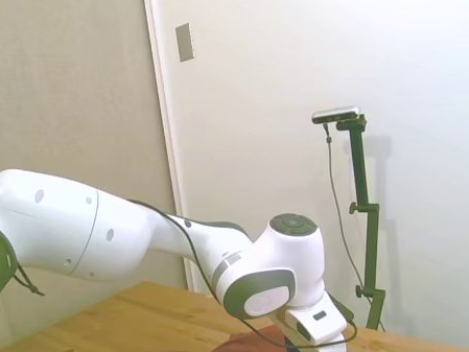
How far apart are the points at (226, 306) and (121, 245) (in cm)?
19.8
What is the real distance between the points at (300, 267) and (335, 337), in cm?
13.5
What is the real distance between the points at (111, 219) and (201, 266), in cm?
23.8
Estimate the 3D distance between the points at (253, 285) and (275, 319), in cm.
22.6
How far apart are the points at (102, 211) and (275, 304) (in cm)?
28.1
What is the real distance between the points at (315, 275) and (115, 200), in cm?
31.4
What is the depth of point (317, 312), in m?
0.634
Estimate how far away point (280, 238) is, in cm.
57.1
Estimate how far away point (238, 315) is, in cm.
58.5
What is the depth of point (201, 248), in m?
0.649
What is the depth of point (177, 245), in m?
0.626
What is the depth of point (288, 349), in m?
0.776
